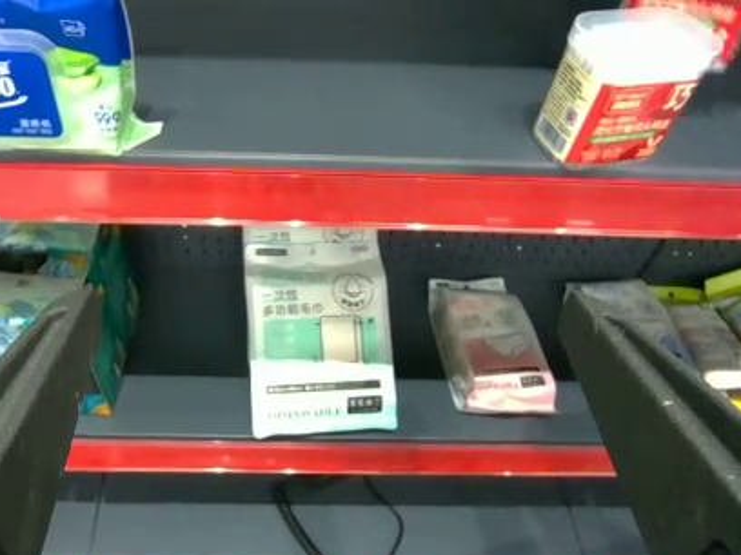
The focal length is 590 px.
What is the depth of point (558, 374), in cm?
80.4
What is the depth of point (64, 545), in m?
1.022
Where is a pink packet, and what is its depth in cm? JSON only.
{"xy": [491, 345], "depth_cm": 76.9}
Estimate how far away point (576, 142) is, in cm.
38.8
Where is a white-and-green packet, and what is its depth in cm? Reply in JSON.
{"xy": [324, 327], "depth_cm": 71.7}
